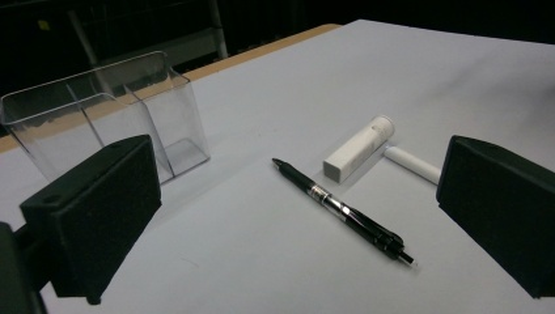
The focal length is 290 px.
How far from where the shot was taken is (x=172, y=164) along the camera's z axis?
27.0 centimetres

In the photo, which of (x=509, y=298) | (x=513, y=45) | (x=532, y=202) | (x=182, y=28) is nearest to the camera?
(x=532, y=202)

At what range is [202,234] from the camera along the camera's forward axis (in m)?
0.22

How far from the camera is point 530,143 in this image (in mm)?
273

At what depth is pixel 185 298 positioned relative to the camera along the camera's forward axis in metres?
0.18

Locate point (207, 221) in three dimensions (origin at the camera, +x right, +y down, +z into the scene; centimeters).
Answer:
(-5.7, 5.3, 23.1)

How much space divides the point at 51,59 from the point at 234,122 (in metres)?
1.52

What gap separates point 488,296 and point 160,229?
230 millimetres

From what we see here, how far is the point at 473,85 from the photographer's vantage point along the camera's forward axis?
0.37 metres

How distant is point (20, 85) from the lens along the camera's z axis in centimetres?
136.0

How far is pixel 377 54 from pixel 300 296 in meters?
0.44

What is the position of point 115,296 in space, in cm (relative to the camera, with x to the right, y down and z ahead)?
(-10.7, 9.2, 18.6)

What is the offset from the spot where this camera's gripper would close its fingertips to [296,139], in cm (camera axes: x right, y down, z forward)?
(1.1, -2.2, 20.1)

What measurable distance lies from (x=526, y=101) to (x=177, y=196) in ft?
1.32

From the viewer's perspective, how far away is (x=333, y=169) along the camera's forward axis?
0.25m

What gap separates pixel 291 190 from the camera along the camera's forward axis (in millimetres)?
251

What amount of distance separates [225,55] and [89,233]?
1.96 meters

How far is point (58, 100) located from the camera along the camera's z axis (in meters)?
0.23

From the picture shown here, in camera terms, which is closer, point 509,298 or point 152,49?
point 509,298

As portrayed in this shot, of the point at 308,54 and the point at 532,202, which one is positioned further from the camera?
the point at 308,54

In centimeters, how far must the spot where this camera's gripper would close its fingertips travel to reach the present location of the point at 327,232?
11.8

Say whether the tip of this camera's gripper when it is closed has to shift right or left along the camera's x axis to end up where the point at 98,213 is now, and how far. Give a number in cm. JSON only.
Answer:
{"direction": "left", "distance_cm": 5.0}

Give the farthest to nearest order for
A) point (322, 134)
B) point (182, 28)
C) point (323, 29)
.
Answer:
point (182, 28) → point (323, 29) → point (322, 134)

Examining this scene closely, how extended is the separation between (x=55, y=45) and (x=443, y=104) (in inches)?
66.78

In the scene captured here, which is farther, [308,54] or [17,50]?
[17,50]

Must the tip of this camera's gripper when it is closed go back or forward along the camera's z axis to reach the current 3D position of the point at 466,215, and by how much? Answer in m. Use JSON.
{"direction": "back", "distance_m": 0.035}

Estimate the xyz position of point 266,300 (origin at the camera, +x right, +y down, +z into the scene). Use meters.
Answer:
(-0.007, 0.089, 0.176)
